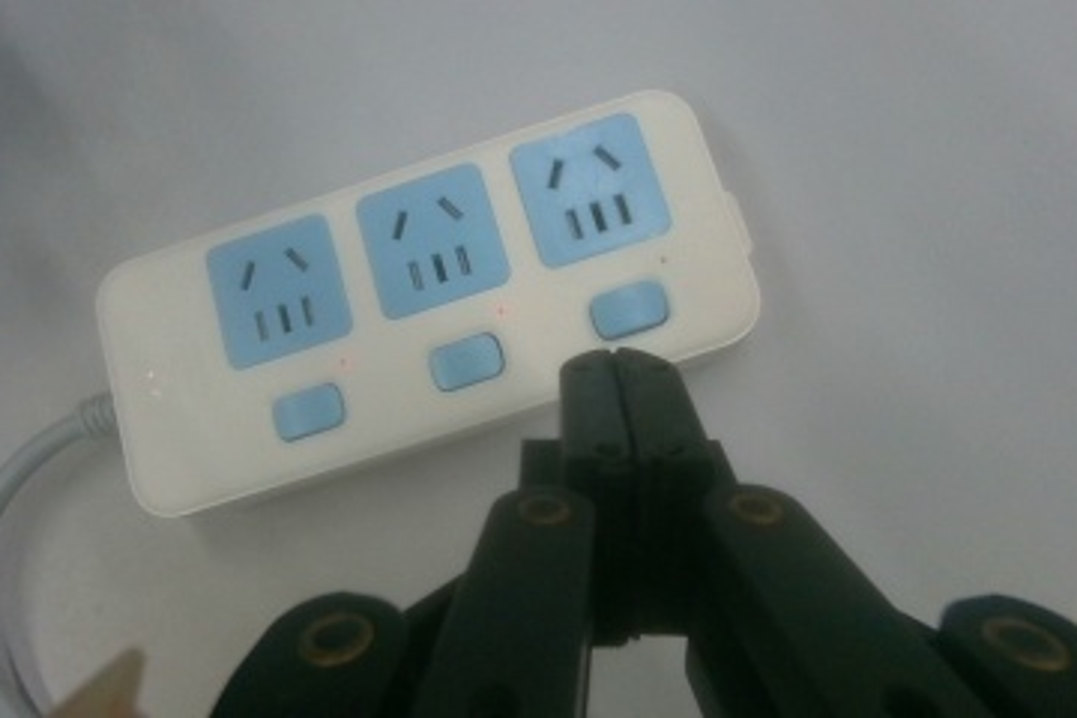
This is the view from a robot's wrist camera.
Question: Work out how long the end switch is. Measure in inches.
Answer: 0.7

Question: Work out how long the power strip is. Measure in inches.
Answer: 6.5

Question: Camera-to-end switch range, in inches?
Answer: 6.3

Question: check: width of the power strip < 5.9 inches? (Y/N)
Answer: Y

